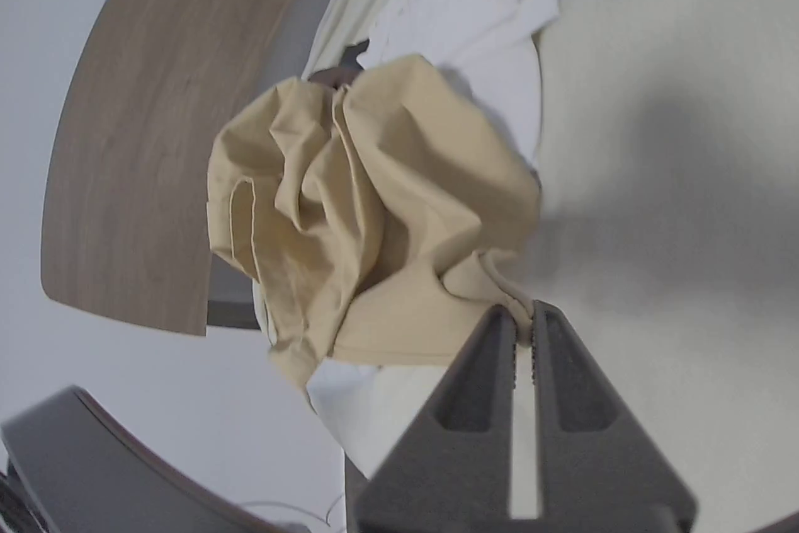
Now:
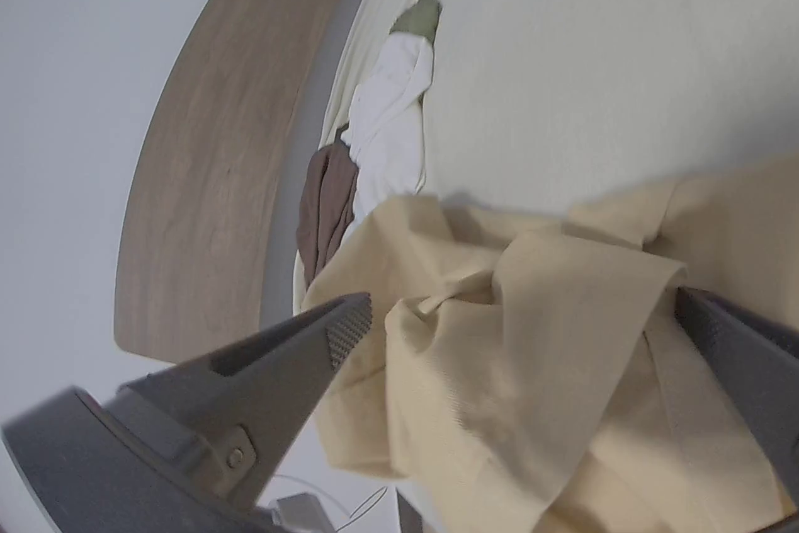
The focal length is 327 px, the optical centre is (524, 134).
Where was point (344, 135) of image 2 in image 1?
[365, 57]
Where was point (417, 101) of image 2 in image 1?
[532, 38]
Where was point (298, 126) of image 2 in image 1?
[282, 36]
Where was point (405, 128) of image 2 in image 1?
[514, 73]
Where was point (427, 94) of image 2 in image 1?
[549, 30]
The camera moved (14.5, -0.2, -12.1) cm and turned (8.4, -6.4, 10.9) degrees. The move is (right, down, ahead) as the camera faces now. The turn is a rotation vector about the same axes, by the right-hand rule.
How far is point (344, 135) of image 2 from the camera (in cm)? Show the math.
Match in image 1: (365, 57)
Lens distortion: too large to triangulate
Depth ~ 52.2 cm
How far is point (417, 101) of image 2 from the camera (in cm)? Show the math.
Match in image 1: (532, 38)
Lens distortion: small
Corrected for the turn = (532, 38) rotated by (-8.4, 6.4, -10.9) degrees = (554, 84)
Shift in x = 554 - 417 = 137 px
Pixels from centre = 554 - 524 = 30 px
Depth = (focal length * move right - pixels from centre * move ahead) / shift = (327 * 14.5 - 30 * (-12.1)) / 137 = (4741.5 - (-363)) / 137 = 5104.5 / 137 = 37.3 cm
